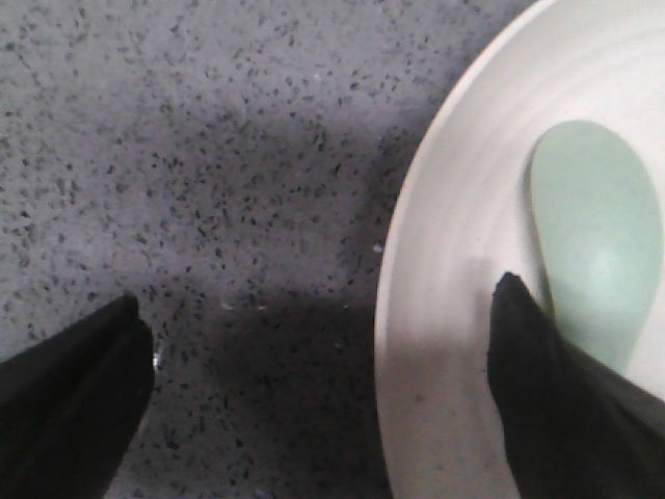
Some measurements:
Operator: How far does the camera sit from the spot at pixel <178, 470>?
Robot: 13.7 cm.
Operator: Please report the distance between the lens and the spot at pixel <106, 112>.
Robot: 14.9 cm.
Operator: How far from the spot at pixel <144, 369> is the spot at pixel <143, 43>?
Robot: 10.1 cm.
Operator: Compute the depth of the spot at pixel <144, 369> in camera coordinates.
Robot: 9.8 cm.
Operator: depth from camera for the spot at pixel <144, 426>
Robot: 13.8 cm.
Operator: depth from camera for the spot at pixel <329, 187>
Robot: 14.9 cm.
